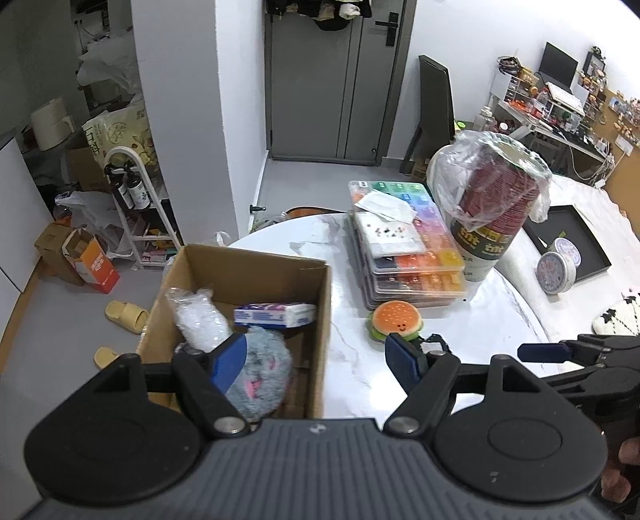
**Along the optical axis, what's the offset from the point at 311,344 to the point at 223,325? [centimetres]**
Estimated -5 cm.

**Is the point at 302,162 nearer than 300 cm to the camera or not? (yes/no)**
yes

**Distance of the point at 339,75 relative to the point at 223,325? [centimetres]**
Straight line: 167 cm.

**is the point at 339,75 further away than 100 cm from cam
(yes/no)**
yes

